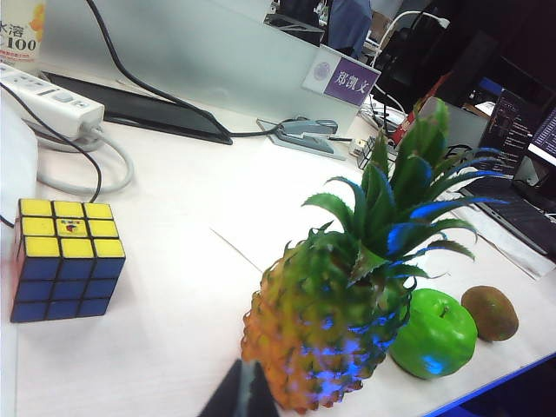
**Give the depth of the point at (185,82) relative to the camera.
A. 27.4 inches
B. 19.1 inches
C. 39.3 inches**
A

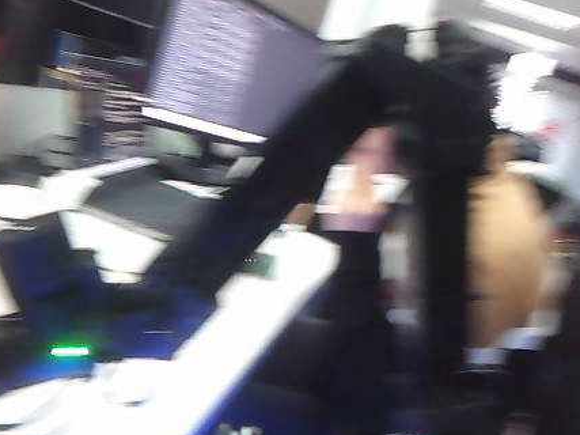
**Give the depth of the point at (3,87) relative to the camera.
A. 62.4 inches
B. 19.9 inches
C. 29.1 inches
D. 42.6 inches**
D

